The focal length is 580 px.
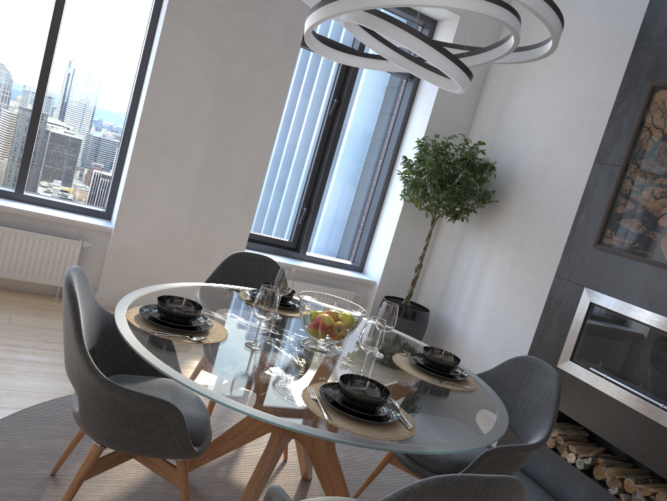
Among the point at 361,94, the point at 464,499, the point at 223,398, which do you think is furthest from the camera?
the point at 361,94

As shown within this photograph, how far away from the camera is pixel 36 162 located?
4.30m

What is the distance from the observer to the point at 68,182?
4421 mm

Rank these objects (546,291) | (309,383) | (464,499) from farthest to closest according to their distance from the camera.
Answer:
(546,291)
(309,383)
(464,499)

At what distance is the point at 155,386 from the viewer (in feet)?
7.10

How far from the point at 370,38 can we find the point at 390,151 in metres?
3.15

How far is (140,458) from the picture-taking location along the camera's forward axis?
208 cm

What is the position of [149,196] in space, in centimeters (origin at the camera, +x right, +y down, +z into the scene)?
(-135, -39, 423)

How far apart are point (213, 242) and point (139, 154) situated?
854 mm

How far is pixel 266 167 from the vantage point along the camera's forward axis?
4.54m

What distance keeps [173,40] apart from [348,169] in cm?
195

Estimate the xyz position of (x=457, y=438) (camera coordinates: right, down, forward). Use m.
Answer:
(0.38, 0.57, 1.75)

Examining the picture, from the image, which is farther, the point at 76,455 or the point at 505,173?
the point at 505,173

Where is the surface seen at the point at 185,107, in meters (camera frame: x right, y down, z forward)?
(-1.07, -1.03, 4.19)

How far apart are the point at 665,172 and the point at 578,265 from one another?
0.71 m

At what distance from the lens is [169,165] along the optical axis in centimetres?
424

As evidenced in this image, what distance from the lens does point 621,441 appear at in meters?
3.05

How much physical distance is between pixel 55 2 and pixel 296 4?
1687 mm

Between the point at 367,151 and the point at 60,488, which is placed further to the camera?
the point at 367,151

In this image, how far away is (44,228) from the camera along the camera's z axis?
4.14m

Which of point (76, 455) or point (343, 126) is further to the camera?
point (343, 126)

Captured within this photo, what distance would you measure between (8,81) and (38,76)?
0.65 feet

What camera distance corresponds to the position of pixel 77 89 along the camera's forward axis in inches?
169
